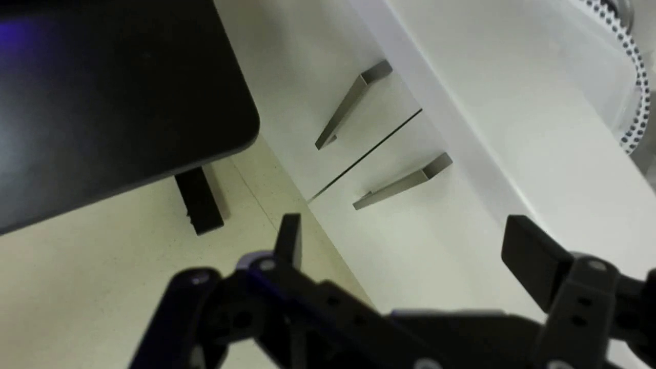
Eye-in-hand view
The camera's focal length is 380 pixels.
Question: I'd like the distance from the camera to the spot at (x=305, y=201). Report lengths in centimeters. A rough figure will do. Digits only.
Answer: 117

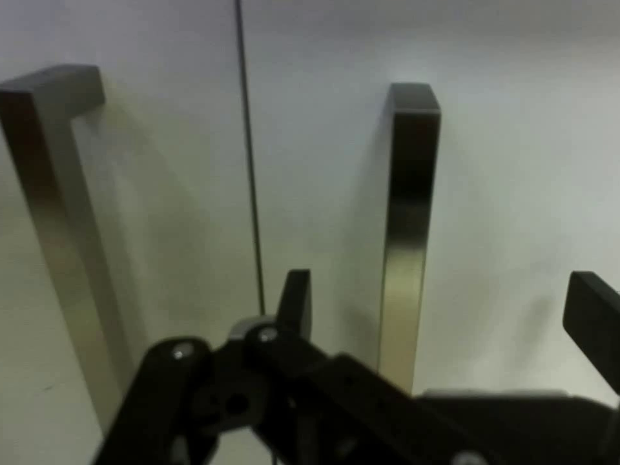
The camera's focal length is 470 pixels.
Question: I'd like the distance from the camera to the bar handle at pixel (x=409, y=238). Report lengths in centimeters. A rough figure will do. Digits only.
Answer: 14

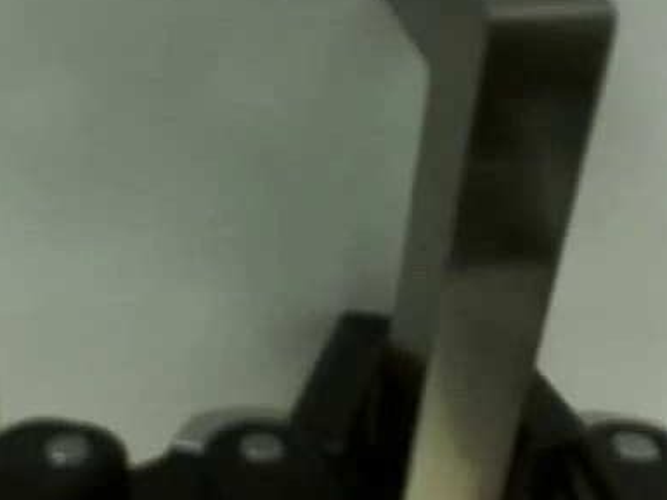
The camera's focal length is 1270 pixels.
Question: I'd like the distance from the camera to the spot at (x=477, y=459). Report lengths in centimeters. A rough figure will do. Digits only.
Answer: 14

